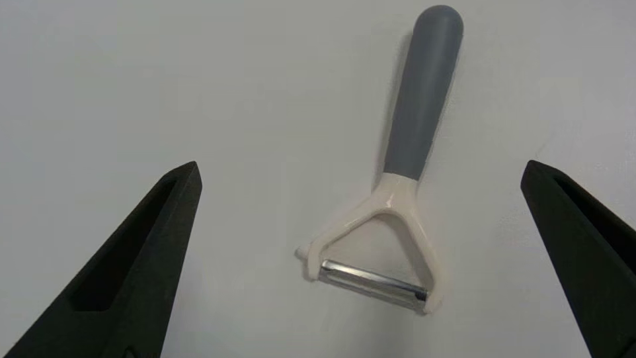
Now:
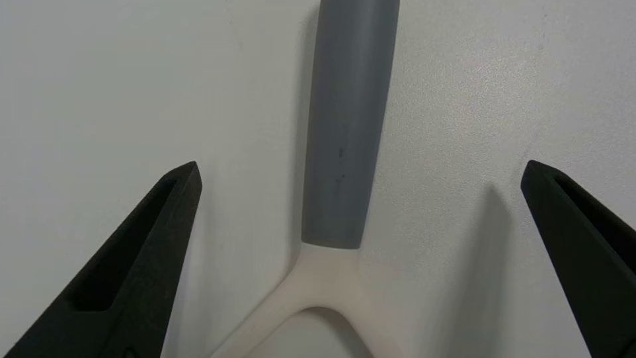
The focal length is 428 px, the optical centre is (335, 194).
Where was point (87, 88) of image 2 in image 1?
[266, 70]
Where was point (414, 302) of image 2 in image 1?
[450, 223]
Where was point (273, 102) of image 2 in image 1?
[376, 88]
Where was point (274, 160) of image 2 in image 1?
[372, 124]
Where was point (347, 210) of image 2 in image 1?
[414, 154]
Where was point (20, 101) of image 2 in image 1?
[228, 74]
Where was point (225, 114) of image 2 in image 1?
[346, 93]
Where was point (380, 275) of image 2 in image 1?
[430, 203]
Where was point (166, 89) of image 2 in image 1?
[312, 75]
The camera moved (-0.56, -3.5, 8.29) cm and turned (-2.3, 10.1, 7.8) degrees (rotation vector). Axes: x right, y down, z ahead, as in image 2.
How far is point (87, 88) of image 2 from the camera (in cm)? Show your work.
Match in image 1: (266, 70)
Lens distortion: small
Corrected for the turn = (266, 70) rotated by (2.3, -10.1, -7.8) degrees = (165, 61)
Parallax in x = 165 − 87 = 78 px
Pixels from centre = 165 − 335 = -170 px
Depth = (focal length × move right − pixels from centre × move ahead) ÷ parallax = (428 × (-0.56) − (-170) × 8.29) ÷ 78 = (-239.68 − (-1409.3)) ÷ 78 = 1169.62 ÷ 78 = 15.0 cm
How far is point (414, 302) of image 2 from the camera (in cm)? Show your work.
Match in image 1: (450, 223)
Lens distortion: small
Corrected for the turn = (450, 223) rotated by (2.3, -10.1, -7.8) degrees = (374, 195)
Parallax in y = 195 − 302 = -107 px
Pixels from centre = 195 − 194 = 1 px
Depth = (focal length × move down − pixels from centre × move ahead) ÷ parallax = (428 × (-3.5) − 1 × 8.29) ÷ (-107) = (-1498 − 8.29) ÷ (-107) = -1506.29 ÷ (-107) = 14.1 cm
